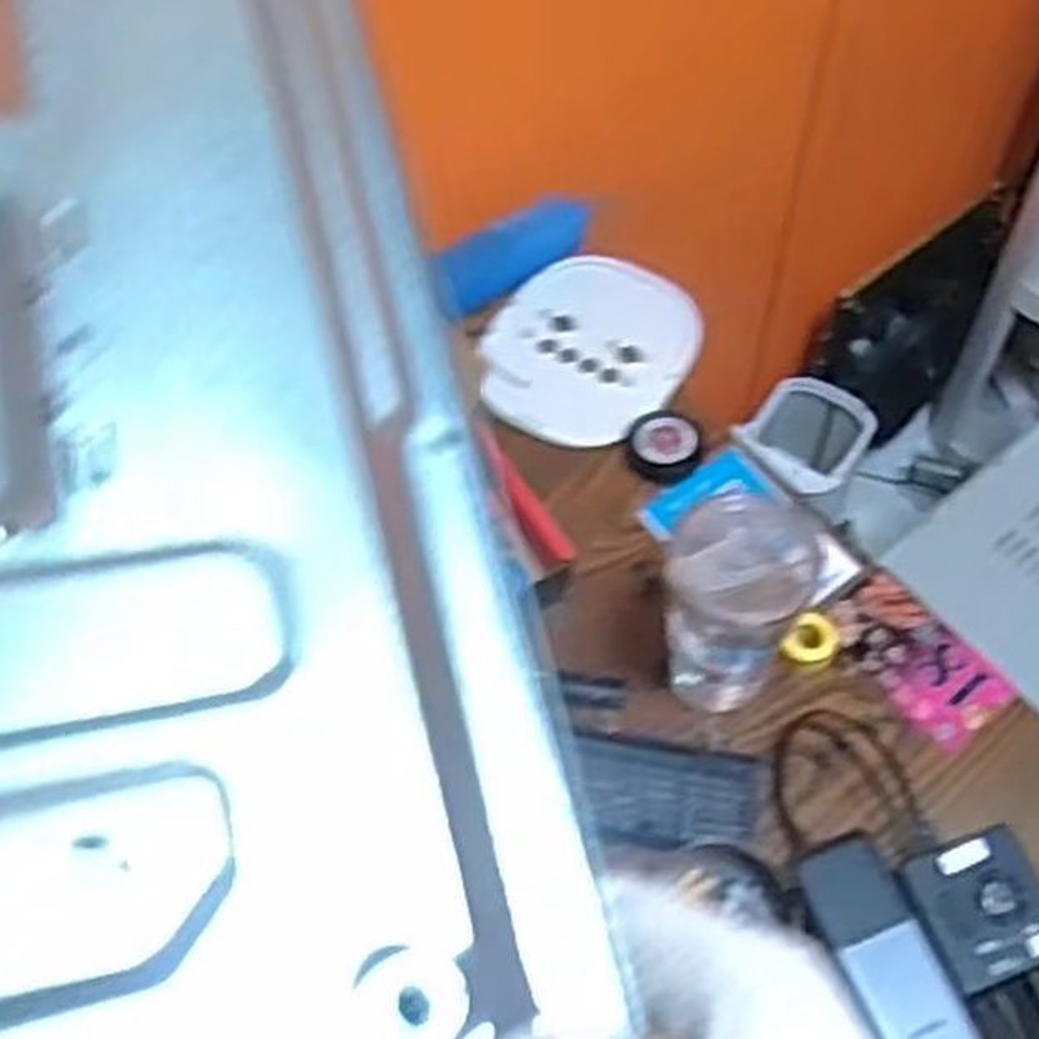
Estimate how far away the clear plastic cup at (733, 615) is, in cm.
80.8
